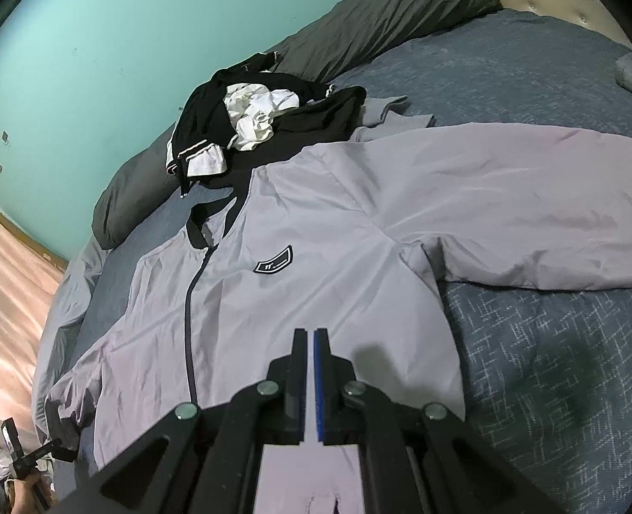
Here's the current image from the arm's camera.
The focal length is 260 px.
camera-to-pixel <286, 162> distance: 30.4 cm
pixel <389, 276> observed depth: 15.9 cm
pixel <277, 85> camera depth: 56.7 cm
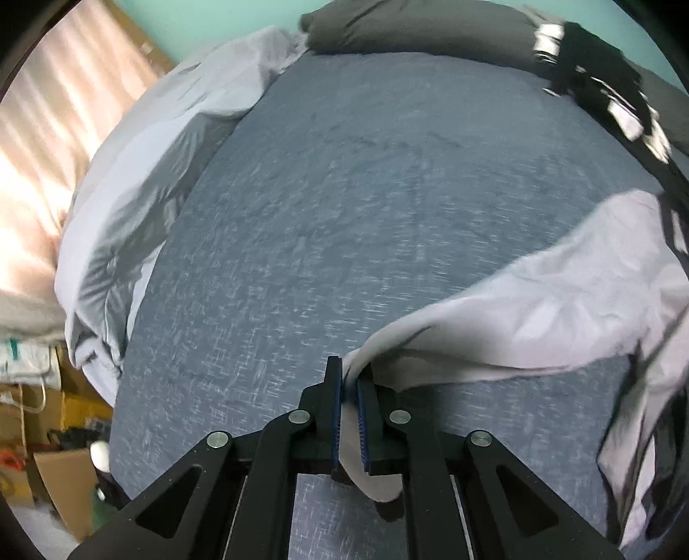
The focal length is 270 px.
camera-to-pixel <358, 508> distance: 19.7 cm
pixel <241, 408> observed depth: 25.5 cm
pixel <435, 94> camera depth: 39.6 cm
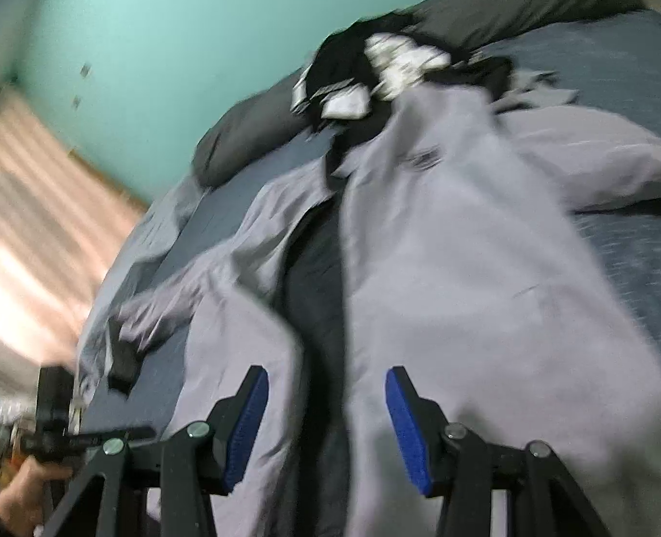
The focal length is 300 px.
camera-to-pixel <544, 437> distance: 8.8 cm
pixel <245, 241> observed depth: 45.0 cm
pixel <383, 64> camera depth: 53.5 cm
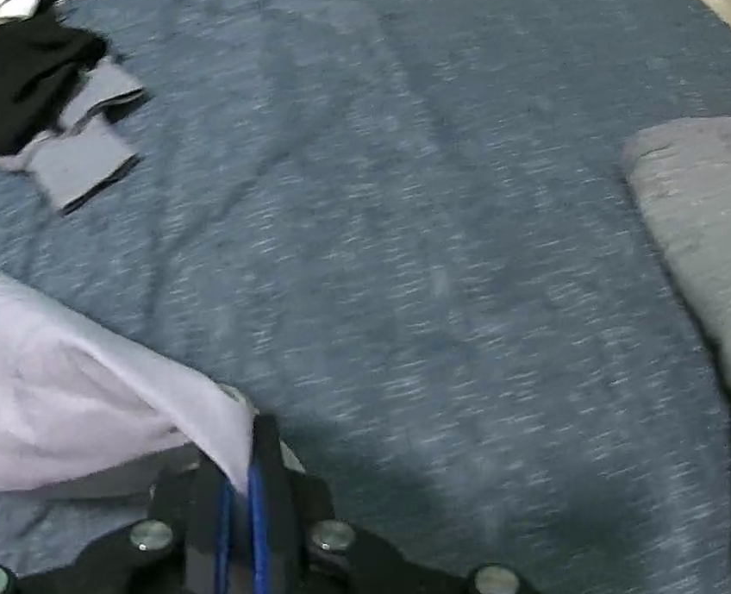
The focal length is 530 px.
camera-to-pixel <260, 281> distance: 33.2 cm
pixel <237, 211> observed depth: 36.1 cm
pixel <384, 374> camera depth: 29.9 cm
